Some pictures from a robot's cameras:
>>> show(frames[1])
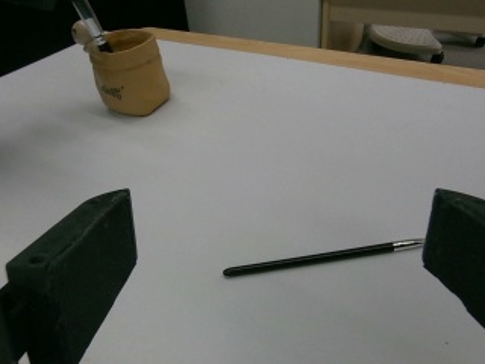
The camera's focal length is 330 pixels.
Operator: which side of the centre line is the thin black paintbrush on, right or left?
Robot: right
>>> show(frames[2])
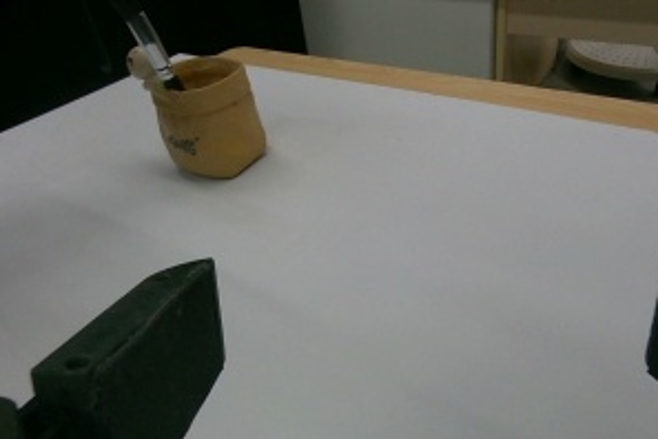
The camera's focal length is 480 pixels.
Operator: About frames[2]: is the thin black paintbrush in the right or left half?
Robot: left
